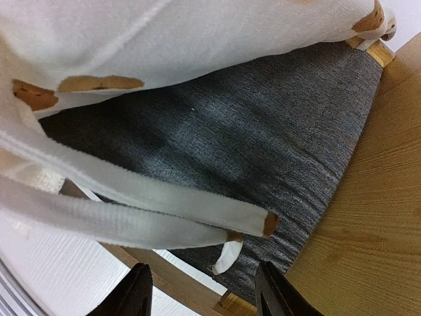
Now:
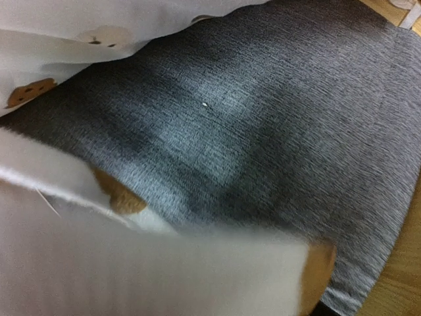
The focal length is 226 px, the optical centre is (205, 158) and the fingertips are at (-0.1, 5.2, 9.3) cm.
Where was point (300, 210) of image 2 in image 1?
[255, 183]
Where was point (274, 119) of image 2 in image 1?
[240, 121]
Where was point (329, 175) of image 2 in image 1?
[276, 161]
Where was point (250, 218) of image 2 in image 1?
[221, 186]
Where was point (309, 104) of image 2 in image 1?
[266, 111]
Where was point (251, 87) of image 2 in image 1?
[226, 98]
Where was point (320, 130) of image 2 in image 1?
[272, 130]
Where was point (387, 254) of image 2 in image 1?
[317, 217]
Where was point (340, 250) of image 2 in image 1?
[282, 211]
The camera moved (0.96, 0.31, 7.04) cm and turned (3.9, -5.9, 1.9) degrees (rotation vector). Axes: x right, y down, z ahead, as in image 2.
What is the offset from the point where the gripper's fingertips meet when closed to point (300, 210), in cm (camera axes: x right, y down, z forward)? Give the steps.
Same point in image 1: (255, 183)
Lens distortion: too large to triangulate
Estimated depth ≈ 12.3 cm
Right of the camera ≈ 5.6 cm
Down from the camera ≈ 3.1 cm
Offset = (right, down, depth) - fingertips = (5.6, 3.1, 12.3) - (-0.1, 5.2, 9.3) = (5.7, -2.1, 3.0) cm
Between the fingers? no
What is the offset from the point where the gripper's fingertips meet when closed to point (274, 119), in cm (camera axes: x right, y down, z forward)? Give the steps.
Same point in image 1: (240, 121)
Lens distortion: small
Without the rotation = (240, 121) rotated by (-3.9, 5.9, -1.9) degrees = (263, 135)
Shift in y = 135 - 119 = 16 px
Pixels from centre = 135 - 158 = -23 px
Depth = (focal length × move down - pixels from centre × move ahead) / shift = (226 × 0.31 - (-23) × 7.04) / 16 = (70.06 - (-161.92)) / 16 = 231.98 / 16 = 14.5 cm
Right of the camera ≈ 4.6 cm
Down from the camera ≈ -2.6 cm
Offset = (right, down, depth) - fingertips = (4.6, -2.6, 14.5) - (-0.1, 5.2, 9.3) = (4.7, -7.8, 5.2) cm
Between the fingers? no
